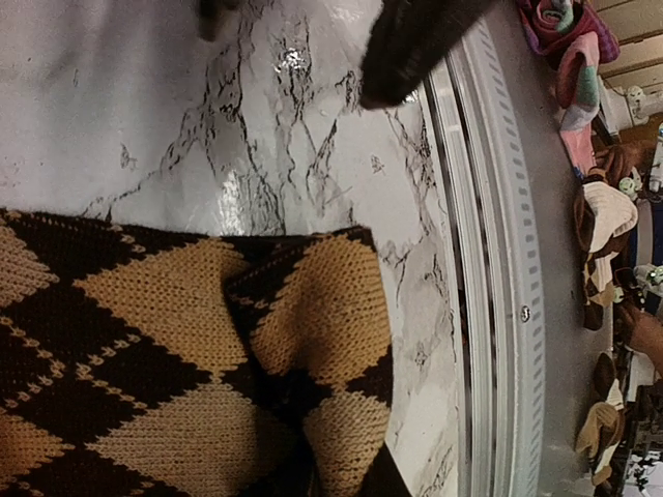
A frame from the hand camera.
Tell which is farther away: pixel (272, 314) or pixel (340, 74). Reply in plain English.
Pixel (340, 74) is further away.
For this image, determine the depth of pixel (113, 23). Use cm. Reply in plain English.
About 6.7 cm.
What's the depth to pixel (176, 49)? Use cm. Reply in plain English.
7.9 cm.
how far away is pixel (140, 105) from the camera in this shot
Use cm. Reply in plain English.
I'd say 7.4 cm.
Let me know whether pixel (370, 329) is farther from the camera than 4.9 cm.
Yes.
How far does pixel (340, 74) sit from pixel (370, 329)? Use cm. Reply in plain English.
Estimated: 9.3 cm.
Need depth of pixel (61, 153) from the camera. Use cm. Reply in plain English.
Estimated at 6.1 cm.
